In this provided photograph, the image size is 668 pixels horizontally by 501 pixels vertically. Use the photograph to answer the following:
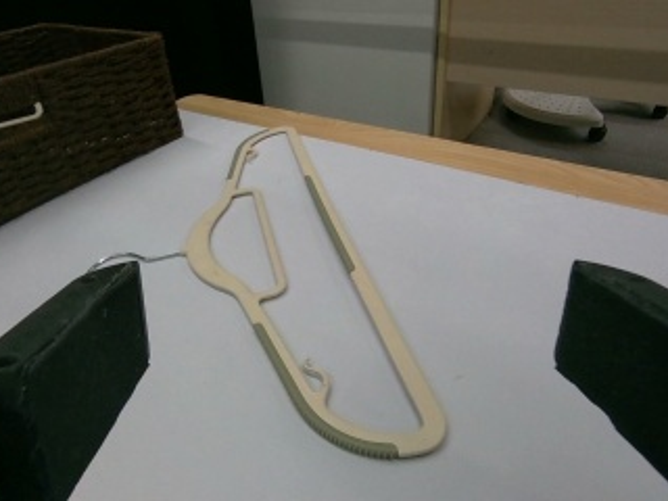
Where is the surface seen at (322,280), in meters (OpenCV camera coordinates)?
(-0.009, 0.022, 0.326)

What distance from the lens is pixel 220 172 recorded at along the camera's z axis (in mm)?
471

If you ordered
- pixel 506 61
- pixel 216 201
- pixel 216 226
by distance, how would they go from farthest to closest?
pixel 506 61
pixel 216 201
pixel 216 226

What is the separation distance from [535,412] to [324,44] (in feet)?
5.11

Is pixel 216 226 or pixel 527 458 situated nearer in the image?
pixel 527 458

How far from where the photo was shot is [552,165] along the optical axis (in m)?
0.47

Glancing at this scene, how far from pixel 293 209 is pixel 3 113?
272 millimetres

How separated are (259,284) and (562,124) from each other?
173.0 cm

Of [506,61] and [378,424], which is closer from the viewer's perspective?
[378,424]

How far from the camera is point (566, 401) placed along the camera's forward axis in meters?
0.24

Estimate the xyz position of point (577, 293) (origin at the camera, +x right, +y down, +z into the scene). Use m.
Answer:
(0.047, 0.008, 0.091)

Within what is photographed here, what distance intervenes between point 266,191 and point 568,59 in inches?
46.71

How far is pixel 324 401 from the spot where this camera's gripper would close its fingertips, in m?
0.15

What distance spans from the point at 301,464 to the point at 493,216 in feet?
0.81

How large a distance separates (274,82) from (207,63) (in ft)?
1.20

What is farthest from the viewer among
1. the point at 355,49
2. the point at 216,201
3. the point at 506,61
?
the point at 355,49

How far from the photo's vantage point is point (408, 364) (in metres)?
0.26

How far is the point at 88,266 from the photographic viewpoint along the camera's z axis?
358 mm

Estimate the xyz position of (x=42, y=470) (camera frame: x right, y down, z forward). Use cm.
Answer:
(-3.9, 3.0, 5.9)

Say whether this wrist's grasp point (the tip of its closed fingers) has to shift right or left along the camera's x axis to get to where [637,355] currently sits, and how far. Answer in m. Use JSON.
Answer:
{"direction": "right", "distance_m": 0.048}

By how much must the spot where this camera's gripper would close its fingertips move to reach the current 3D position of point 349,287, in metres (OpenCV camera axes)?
(0.008, 0.019, 0.206)

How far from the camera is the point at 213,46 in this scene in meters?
1.43

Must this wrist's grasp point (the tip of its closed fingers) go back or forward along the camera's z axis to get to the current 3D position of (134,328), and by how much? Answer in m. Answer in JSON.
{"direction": "back", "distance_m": 0.029}

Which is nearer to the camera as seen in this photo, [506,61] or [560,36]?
[560,36]

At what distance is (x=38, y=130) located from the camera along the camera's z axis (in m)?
0.41

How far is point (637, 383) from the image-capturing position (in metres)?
0.08

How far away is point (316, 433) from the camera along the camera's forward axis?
234 mm
